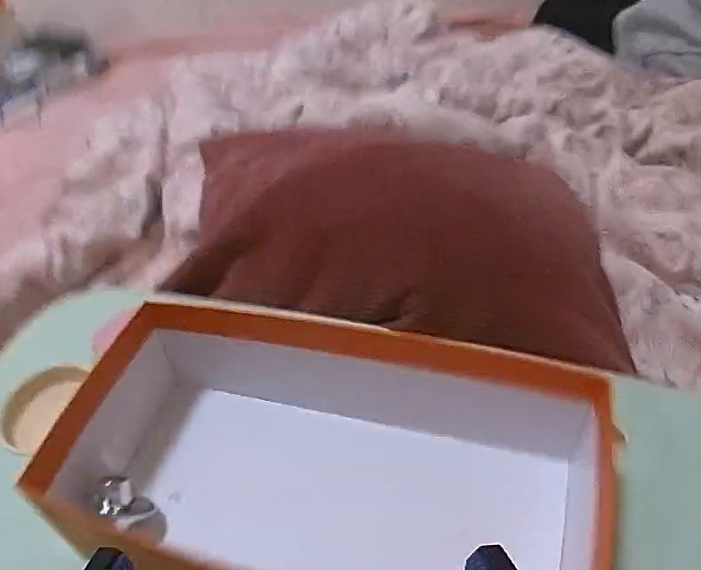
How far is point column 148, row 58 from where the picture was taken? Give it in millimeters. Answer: 1276 mm
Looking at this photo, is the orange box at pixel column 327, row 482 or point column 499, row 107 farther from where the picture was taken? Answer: point column 499, row 107
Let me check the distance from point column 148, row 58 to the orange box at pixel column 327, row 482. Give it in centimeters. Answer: 132.6 cm
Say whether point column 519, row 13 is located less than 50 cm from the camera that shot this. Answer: nope
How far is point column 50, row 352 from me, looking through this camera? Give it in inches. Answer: 13.9 in
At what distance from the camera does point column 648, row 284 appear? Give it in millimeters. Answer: 473 mm
